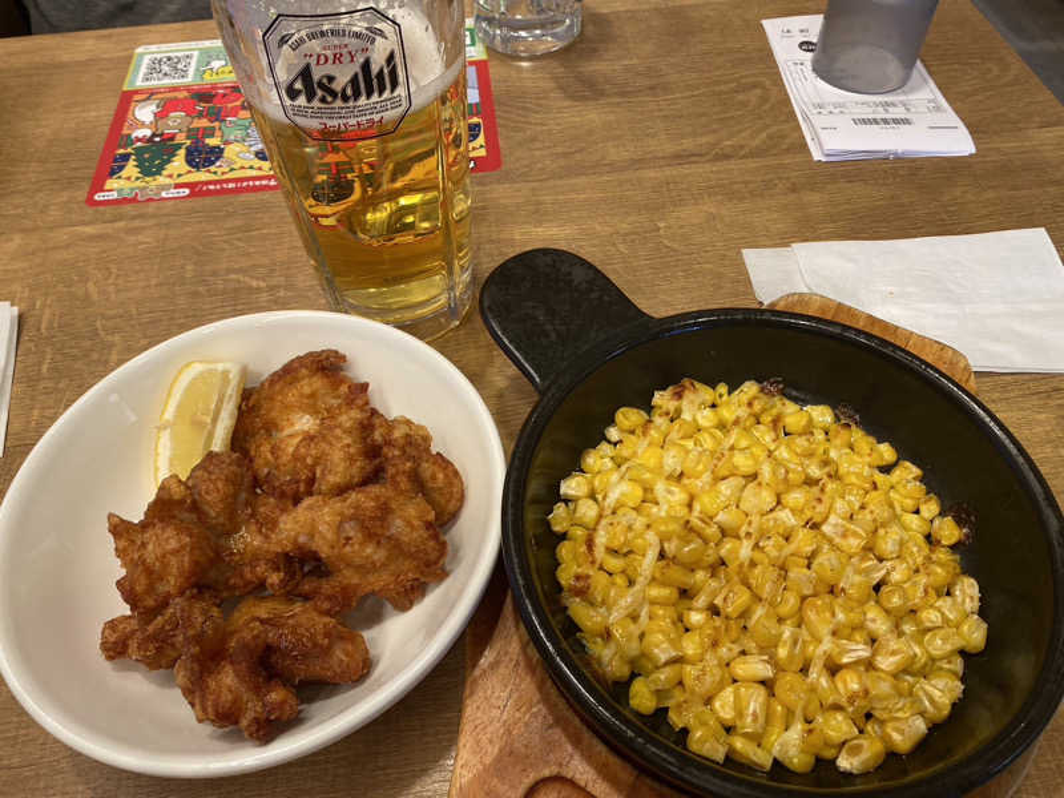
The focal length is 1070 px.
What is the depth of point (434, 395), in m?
0.37
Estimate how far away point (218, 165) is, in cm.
52.3
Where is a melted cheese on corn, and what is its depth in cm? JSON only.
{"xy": [768, 579], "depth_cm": 33.6}
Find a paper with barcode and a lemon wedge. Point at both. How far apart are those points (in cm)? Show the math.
Paper with barcode: pixel (862, 113), depth ≈ 54.0 cm
Lemon wedge: pixel (197, 415), depth ≈ 36.5 cm
Gap across the image ≈ 31.8 cm
Depth gap = 54.0 - 36.5 = 17.5 cm
Total distance = √(gap across the image² + depth gap²) = √(31.8² + 17.5²) = 36.3 cm
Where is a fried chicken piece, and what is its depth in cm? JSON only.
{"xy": [266, 664], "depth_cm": 31.1}
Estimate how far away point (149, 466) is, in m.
0.37
